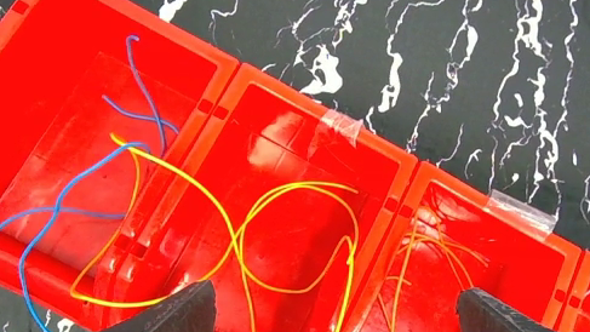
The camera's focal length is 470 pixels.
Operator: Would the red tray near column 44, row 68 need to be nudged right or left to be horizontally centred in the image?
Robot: right
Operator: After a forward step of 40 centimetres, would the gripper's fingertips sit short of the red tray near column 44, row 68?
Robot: no
